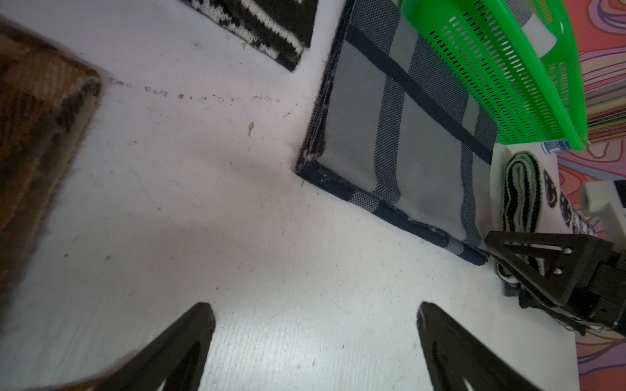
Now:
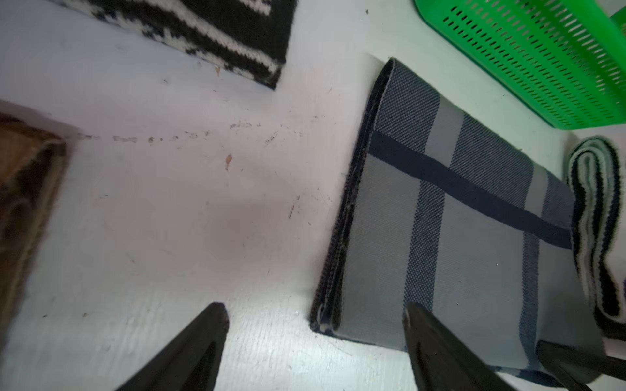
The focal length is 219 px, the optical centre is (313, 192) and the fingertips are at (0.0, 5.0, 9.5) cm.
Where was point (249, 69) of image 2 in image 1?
[279, 47]
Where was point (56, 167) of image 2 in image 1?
[89, 106]
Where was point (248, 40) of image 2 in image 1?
[283, 21]
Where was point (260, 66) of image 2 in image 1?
[289, 46]
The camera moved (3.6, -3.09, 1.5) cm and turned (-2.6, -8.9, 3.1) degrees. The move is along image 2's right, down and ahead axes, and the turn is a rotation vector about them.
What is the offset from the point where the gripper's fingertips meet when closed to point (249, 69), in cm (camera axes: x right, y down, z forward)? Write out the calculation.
In image 1: (279, 47)
Lens distortion: small
Without the rotation = (279, 47) rotated by (2.6, 8.9, -3.1) degrees = (305, 36)
Disparity in x = 305 - 249 = 56 px
Pixels from centre = 305 - 313 = -8 px
Depth = (focal length × move right - pixels from centre × move ahead) / disparity = (219 × 3.6 - (-8) × 1.5) / 56 = (788.4 - (-12)) / 56 = 800.4 / 56 = 14.3 cm
Right of the camera ≈ -4.1 cm
Down from the camera ≈ -7.5 cm
From the fingertips = (right, down, depth) - fingertips = (-4.1, -7.5, 14.3) - (0.0, 5.0, 9.5) = (-4.1, -12.5, 4.8) cm
Is that point where the fingertips would close? no
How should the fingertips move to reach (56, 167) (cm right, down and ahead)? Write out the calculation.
In image 1: (89, 106)
Lens distortion: small
Without the rotation = (89, 106) rotated by (2.6, 8.9, -3.1) degrees = (143, 117)
Disparity in x = 143 - 56 = 87 px
Pixels from centre = 143 - 313 = -170 px
Depth = (focal length × move right - pixels from centre × move ahead) / disparity = (219 × 3.6 - (-170) × 1.5) / 87 = (788.4 - (-255)) / 87 = 1043.4 / 87 = 12.0 cm
Right of the camera = (x - centre x) × depth / focal length = (56 - 313) × 12.0 / 219 = -14.1 cm
Down from the camera = (y - centre y) × depth / focal length = (167 - 192) × 12.0 / 219 = -1.4 cm
From the fingertips = (right, down, depth) - fingertips = (-14.1, -1.4, 12.0) - (0.0, 5.0, 9.5) = (-14.1, -6.4, 2.5) cm
Is that point where the fingertips would close? no
